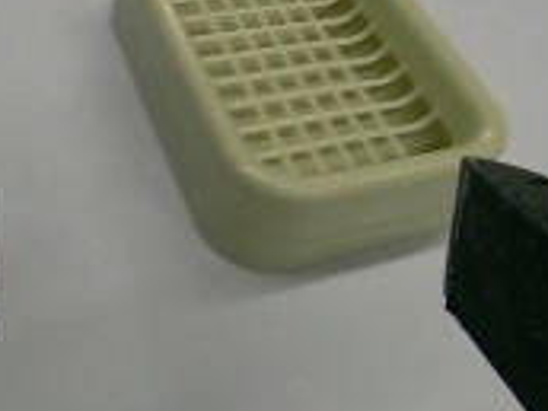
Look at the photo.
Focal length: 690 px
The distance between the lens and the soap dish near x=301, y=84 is 21.4 cm.
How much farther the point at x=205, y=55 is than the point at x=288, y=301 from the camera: 3.4 cm.
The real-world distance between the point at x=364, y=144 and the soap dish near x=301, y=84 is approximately 2.8 cm.
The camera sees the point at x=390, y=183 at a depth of 18.4 cm.
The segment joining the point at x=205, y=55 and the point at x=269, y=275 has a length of 7.7 cm.
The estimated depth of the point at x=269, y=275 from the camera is 19.2 cm.
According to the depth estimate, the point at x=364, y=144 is 20.4 cm from the camera.
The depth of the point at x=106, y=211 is 19.0 cm.
